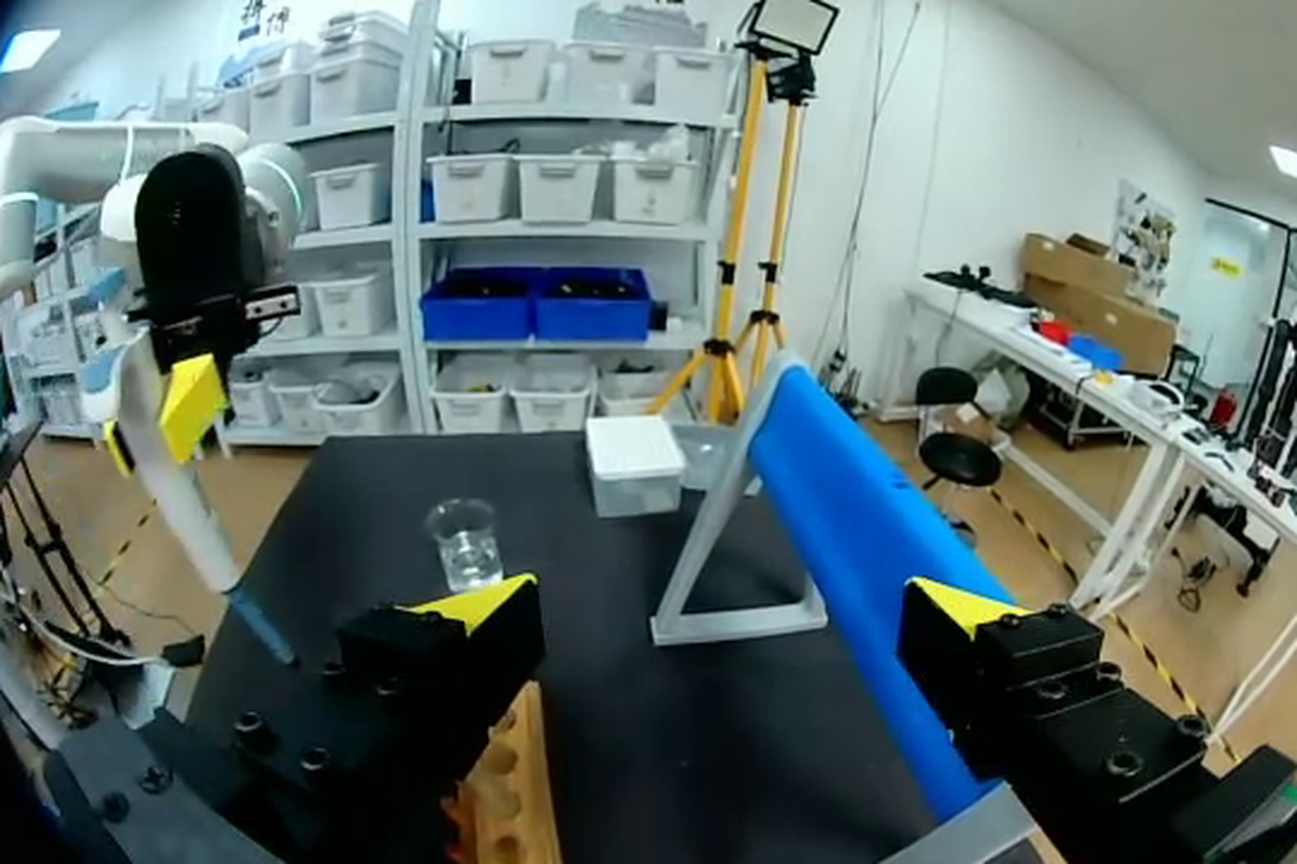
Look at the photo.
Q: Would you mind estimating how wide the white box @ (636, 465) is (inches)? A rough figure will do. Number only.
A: 4
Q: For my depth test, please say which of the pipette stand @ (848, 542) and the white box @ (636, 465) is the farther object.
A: white box
